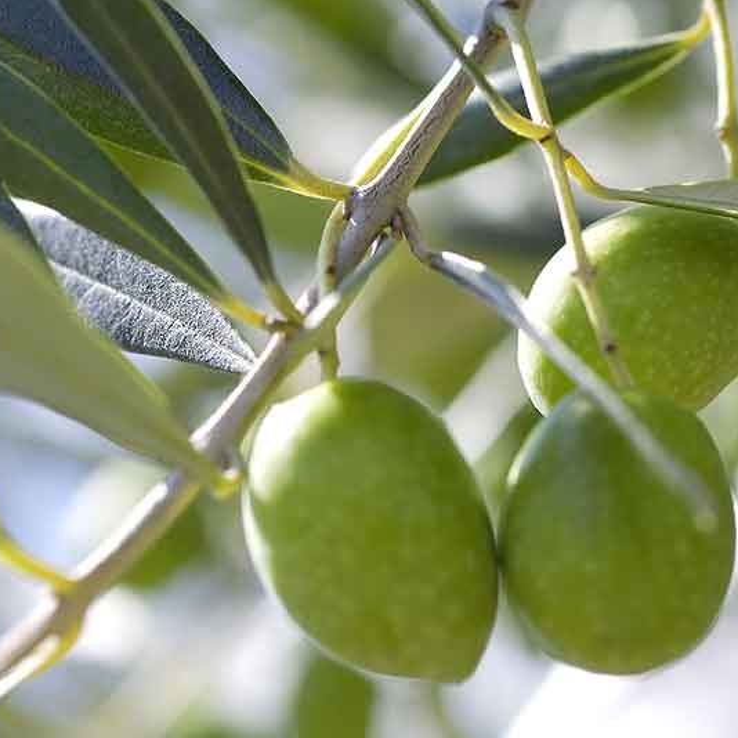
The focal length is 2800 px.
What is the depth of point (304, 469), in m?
0.20
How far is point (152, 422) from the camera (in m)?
0.19
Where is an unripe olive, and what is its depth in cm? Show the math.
Pixel: (373, 530)
Edges: (299, 397), (453, 682)
Apparent size = √((453 - 299)² + (682 - 397)²) = 324 px
Physical size ≈ 2.3 cm
Depth = focal length × physical size / apparent size = 2800 × 2.3 / 324 = 19.9 cm
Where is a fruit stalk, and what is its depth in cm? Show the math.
Pixel: (563, 192)
Edges: (507, 7), (621, 386)
Apparent size = √((621 - 507)² + (386 - 7)²) = 396 px
Physical size ≈ 3.0 cm
Depth = focal length × physical size / apparent size = 2800 × 3.0 / 396 = 21.2 cm
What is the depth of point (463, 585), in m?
0.20
